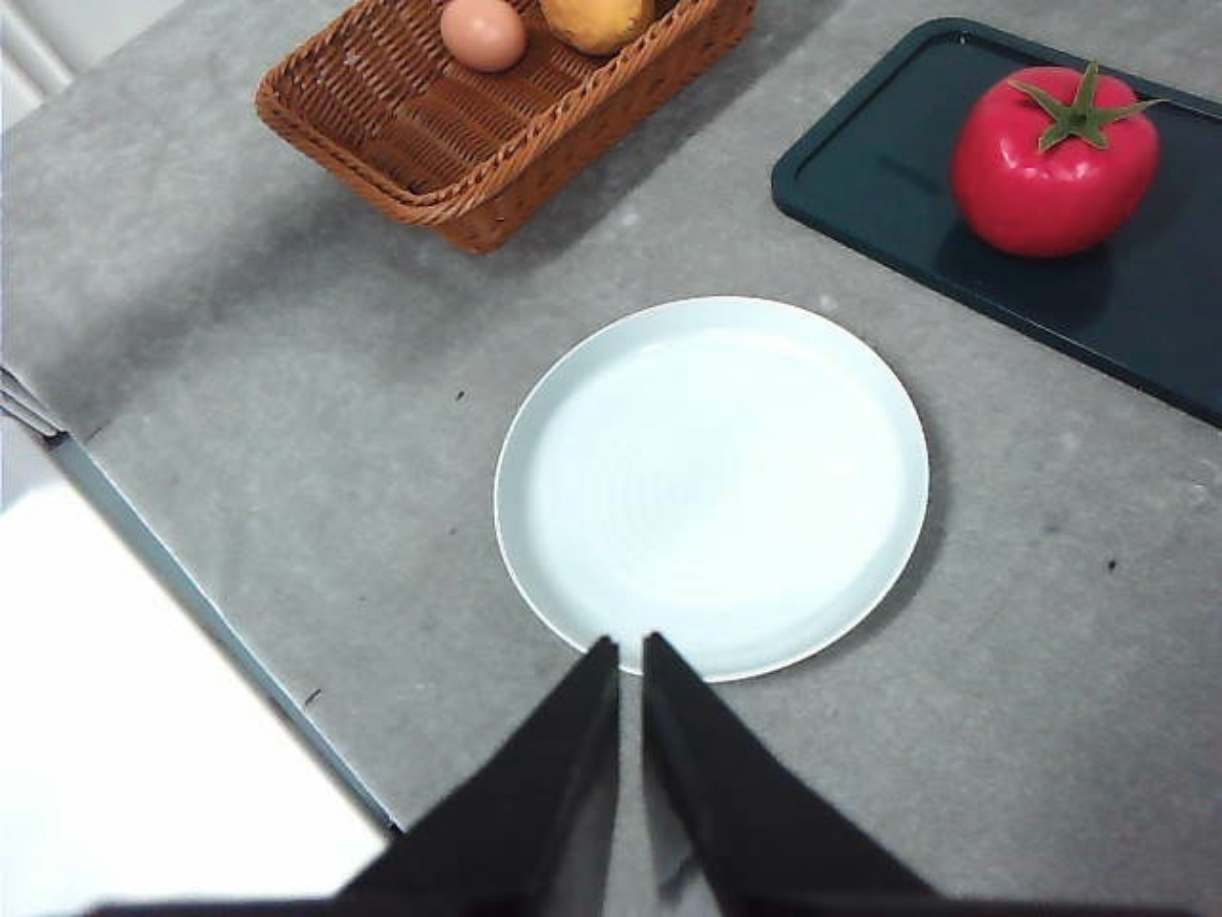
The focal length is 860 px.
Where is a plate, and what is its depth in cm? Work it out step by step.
Position in the image: (715, 467)
Endpoints: (495, 489), (927, 489)
Apparent span = 927 - 495 = 432 px
True span ≈ 18.4 cm
Distance from the camera = focal length · true span / apparent span = 860 · 18.4 / 432 = 36.6 cm
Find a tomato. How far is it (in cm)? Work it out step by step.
Position in the image: (1054, 163)
Endpoints: (1050, 68), (1059, 255)
Apparent span = √((1059 - 1050)² + (255 - 68)²) = 187 px
True span ≈ 7.9 cm
Distance from the camera = focal length · true span / apparent span = 860 · 7.9 / 187 = 36.3 cm
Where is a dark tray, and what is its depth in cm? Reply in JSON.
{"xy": [1131, 306], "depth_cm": 37.7}
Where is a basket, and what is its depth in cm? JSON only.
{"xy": [451, 148], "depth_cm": 52.1}
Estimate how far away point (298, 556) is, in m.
0.412
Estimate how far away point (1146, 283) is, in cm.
38.2
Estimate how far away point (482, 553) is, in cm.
39.2
